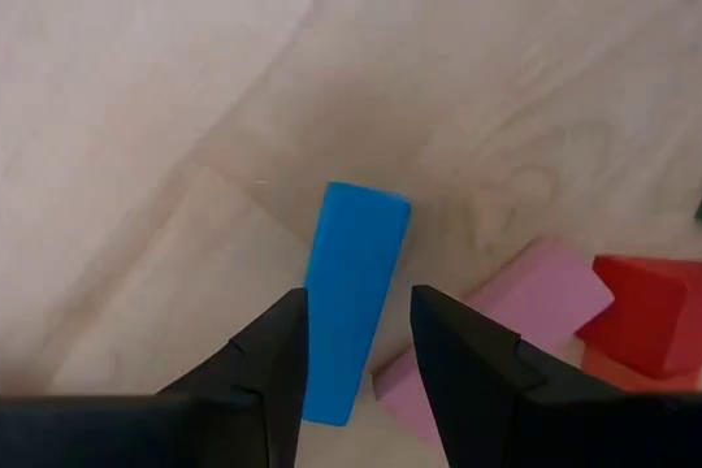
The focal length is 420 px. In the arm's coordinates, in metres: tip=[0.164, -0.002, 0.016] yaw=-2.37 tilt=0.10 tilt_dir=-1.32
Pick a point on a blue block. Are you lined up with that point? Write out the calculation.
Blue block: at (355, 247)
Where the gripper would land: (350, 295)
Gap right in the picture ≈ 0.001 m
Gap up in the picture ≈ 0.013 m
Picture right, in the arm's axes = (cos(yaw), sin(yaw)) = (cos(-2.37), sin(-2.37)) = (-0.717, -0.697)
Picture up, in the arm's axes = (-sin(yaw), cos(yaw)) = (0.697, -0.717)
Move = gap right * picture right + gap up * picture up = 0.001 * (-0.717, -0.697) + 0.013 * (0.697, -0.717) = (0.008, -0.010) m
Goal = tip + move = (0.164, -0.002) + (0.008, -0.010) = (0.172, -0.012) m
Length of the move = sqrt(0.008^2 + (-0.010)^2) = 0.013 m
Lined up (within 0.02 m)? 0.013 < 0.02, so yes
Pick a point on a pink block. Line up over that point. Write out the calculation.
Pink block: at (521, 293)
Where the gripper would land: (350, 295)
Gap right in the picture ≈ 0.050 m
Gap up in the picture ≈ -0.001 m
Picture right, in the arm's axes = (cos(yaw), sin(yaw)) = (cos(-2.37), sin(-2.37)) = (-0.717, -0.697)
Picture up, in the arm's axes = (-sin(yaw), cos(yaw)) = (0.697, -0.717)
Move = gap right * picture right + gap up * picture up = 0.050 * (-0.717, -0.697) + (-0.001) * (0.697, -0.717) = (-0.037, -0.034) m
Goal = tip + move = (0.164, -0.002) + (-0.037, -0.034) = (0.127, -0.036) m
Length of the move = sqrt((-0.037)^2 + (-0.034)^2) = 0.050 m
Lined up before moving (within 0.02 m)? 0.050 >= 0.02, so no
